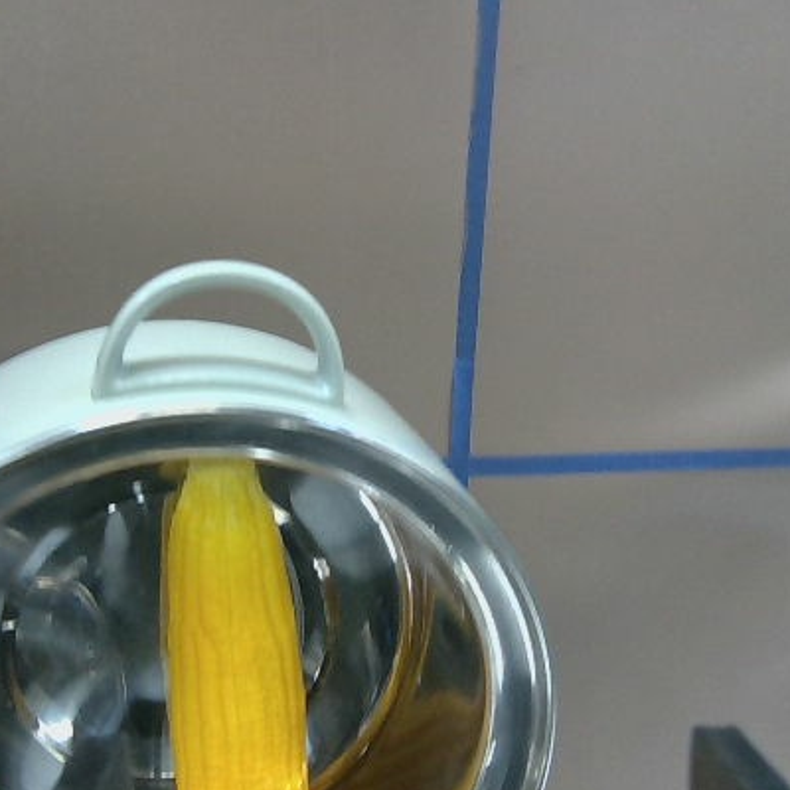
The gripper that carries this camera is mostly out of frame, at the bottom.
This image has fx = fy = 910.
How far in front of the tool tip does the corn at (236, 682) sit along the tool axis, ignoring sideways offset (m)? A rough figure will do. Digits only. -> 0.15
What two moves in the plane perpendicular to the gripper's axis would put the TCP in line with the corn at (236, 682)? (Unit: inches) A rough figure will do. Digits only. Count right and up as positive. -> -2, -2
